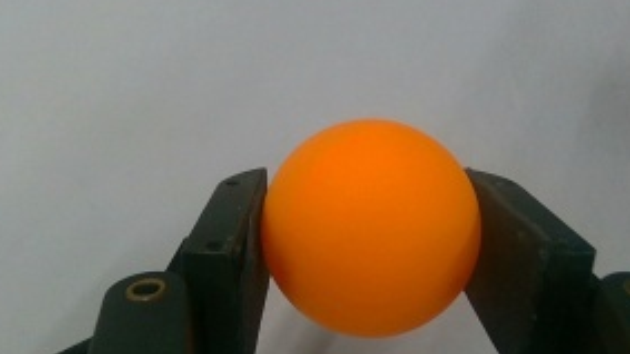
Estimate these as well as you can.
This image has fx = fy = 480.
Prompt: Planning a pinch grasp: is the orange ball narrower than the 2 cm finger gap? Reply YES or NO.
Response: NO.

